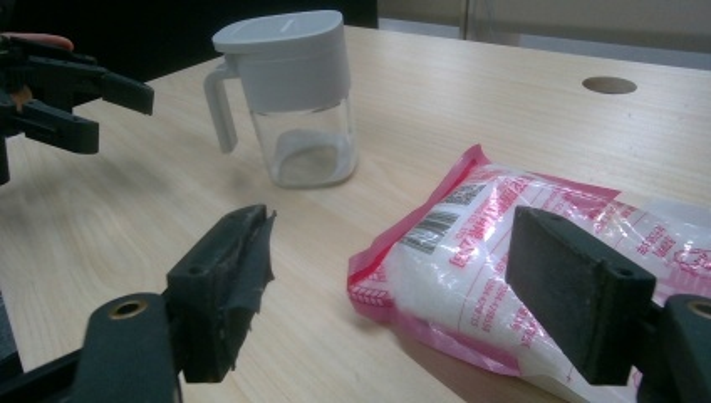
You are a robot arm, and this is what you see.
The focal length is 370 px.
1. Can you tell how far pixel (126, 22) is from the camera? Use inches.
I'd estimate 36.5 inches.
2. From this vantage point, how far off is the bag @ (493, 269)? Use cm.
That's 15.5 centimeters.
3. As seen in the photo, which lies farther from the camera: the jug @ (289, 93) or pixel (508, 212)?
The jug @ (289, 93) is farther.
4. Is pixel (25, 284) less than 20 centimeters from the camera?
no
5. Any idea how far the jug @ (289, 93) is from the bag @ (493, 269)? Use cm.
About 15.4 centimeters.
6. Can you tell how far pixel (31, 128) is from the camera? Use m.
Maybe 0.223 meters.
